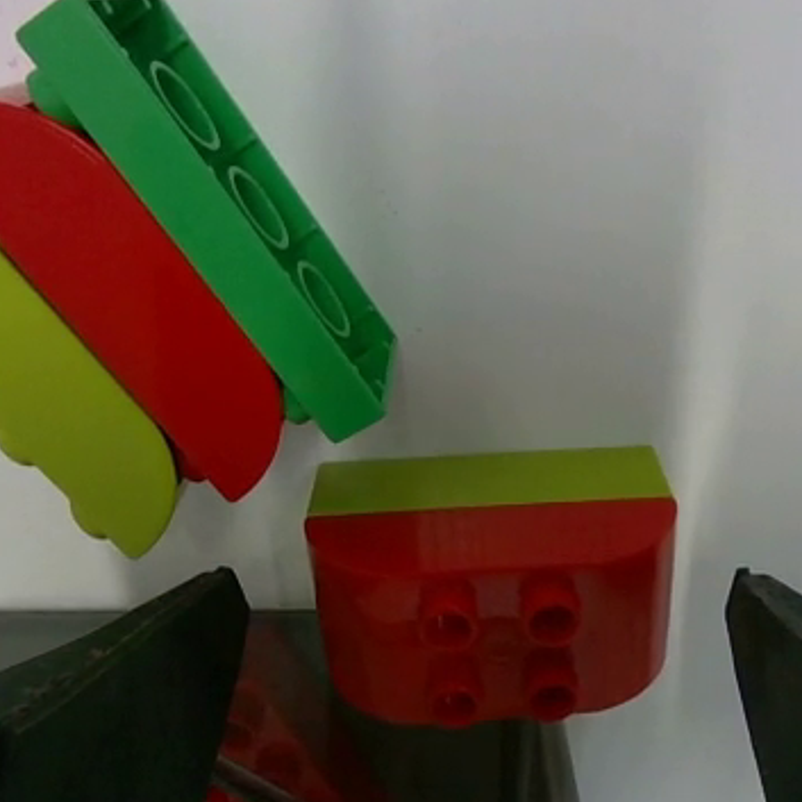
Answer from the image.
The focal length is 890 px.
Pushing the yellow-green brick at 28,391 in a straight line until it touches the green brick at 221,201: which way does the yellow-green brick at 28,391 travel in the camera's view, right or left?
A) left
B) right
B)
Viewed in portrait after a clockwise quarter-turn, does the rounded red brick at 96,278 lie toward the top or bottom?
A) top
B) bottom
A)
Explaining to a person looking back at the camera: is the green brick at 221,201 on their right or left relative to the yellow-green brick at 28,391?
A) right
B) left
B)
